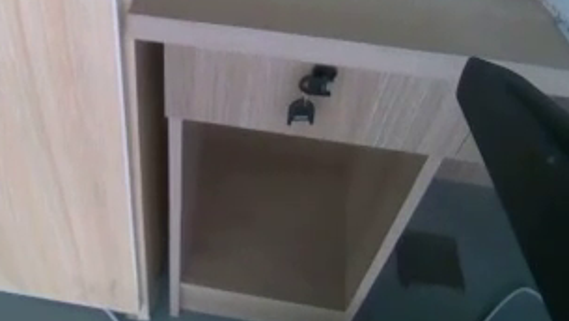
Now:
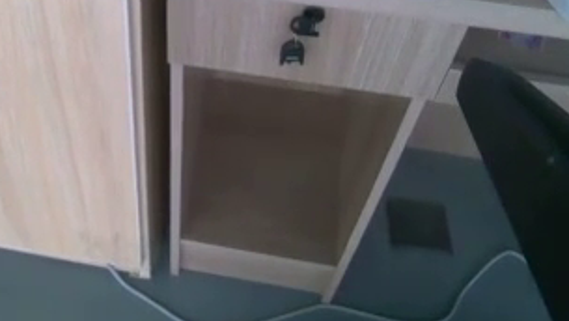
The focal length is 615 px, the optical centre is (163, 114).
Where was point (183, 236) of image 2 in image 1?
[183, 280]
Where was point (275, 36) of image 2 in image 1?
[282, 93]
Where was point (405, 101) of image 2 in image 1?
[422, 158]
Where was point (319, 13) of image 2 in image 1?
[331, 72]
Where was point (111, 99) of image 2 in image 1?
[104, 153]
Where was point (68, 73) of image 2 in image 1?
[58, 127]
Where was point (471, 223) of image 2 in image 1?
[484, 259]
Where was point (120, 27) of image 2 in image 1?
[113, 82]
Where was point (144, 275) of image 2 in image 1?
[143, 318]
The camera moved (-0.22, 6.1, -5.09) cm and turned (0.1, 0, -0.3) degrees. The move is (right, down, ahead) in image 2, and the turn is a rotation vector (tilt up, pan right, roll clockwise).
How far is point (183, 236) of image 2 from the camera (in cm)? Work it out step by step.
Same point in image 1: (183, 280)
Lens distortion: small
With the camera's turn undone = (183, 280) rotated by (-0.1, 0, 0.3) degrees = (182, 281)
Parallax in y = 281 - 236 = 45 px
Pixels from centre = 281 - 114 = 167 px
Depth = (focal length × move down - pixels from centre × move ahead) / parallax = (615 × 6.1 - 167 × (-5.09)) / 45 = (3751.5 - (-850.03)) / 45 = 4601.53 / 45 = 102.3 cm
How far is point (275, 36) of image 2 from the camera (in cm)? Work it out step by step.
Same point in image 1: (282, 93)
Lens distortion: small
With the camera's turn undone = (282, 93) rotated by (-0.1, 0, 0.3) degrees = (282, 95)
Parallax in y = 95 - 36 = 59 px
Pixels from centre = 95 - 114 = -19 px
Depth = (focal length × move down - pixels from centre × move ahead) / parallax = (615 × 6.1 - (-19) × (-5.09)) / 59 = (3751.5 - 96.71) / 59 = 3654.79 / 59 = 61.9 cm
